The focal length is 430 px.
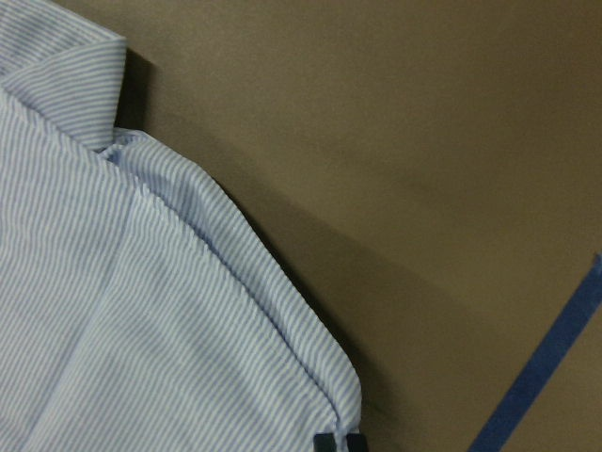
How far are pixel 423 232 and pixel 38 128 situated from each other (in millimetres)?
168

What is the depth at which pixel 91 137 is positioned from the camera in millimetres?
185

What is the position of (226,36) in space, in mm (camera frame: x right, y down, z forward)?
(-33, -81, 187)

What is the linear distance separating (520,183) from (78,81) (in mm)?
184

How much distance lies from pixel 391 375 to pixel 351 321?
27 mm

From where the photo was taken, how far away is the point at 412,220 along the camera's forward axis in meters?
0.174

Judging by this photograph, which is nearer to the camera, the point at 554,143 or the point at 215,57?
the point at 554,143

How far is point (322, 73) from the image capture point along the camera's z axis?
0.588 feet

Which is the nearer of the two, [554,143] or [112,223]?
[554,143]

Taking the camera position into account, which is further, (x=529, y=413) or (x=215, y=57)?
(x=215, y=57)

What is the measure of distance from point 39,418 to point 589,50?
0.278 meters

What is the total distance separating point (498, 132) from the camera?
0.167 metres

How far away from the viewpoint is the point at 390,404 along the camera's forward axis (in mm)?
177

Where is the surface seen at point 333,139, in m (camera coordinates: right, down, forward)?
(0.013, -0.035, 0.179)

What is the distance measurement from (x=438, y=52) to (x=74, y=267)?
0.587ft

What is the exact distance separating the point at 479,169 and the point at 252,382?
0.120m

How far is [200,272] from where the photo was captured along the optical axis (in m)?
0.177

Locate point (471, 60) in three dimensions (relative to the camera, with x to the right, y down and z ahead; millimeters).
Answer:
(66, -63, 168)

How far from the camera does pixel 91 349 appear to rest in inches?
7.56

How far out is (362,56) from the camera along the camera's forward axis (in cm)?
17.6

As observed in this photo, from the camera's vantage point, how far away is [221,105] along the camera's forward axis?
188 mm
